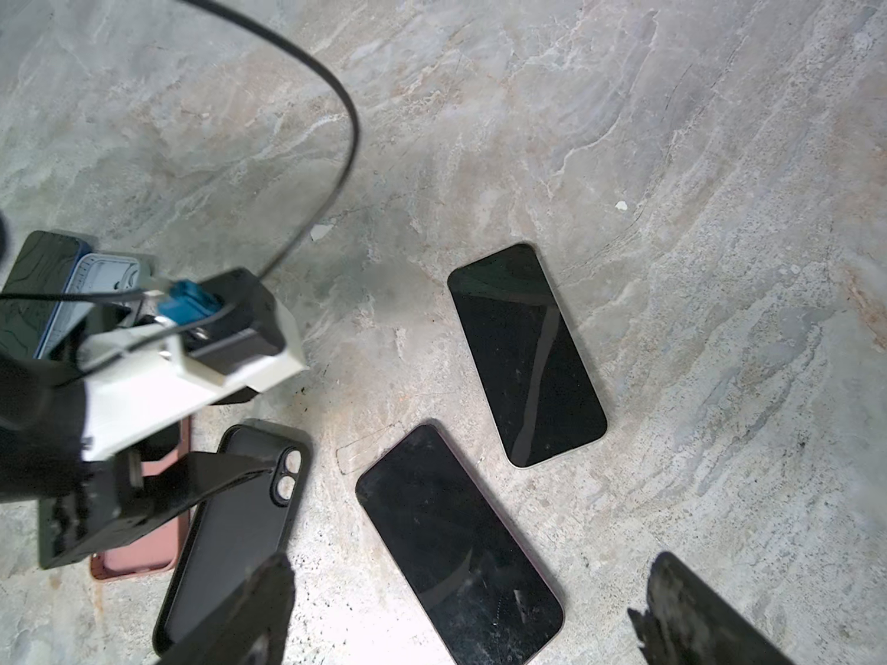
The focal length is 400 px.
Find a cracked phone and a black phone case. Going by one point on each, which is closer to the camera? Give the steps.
Cracked phone: at (489, 603), depth ≈ 24.6 cm
Black phone case: at (241, 524), depth ≈ 28.8 cm
Comparison: 24.6 < 28.8
Closer: cracked phone
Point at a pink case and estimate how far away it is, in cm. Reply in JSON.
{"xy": [151, 554], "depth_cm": 29.3}
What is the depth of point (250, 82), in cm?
39.8
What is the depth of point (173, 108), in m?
0.405
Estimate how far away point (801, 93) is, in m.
0.304
